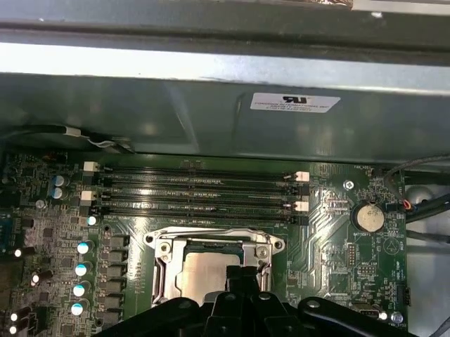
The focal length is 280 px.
[INFO] the coin battery width estimate: 0.023 metres.
[INFO] the coin battery distance from lens: 0.202 metres.
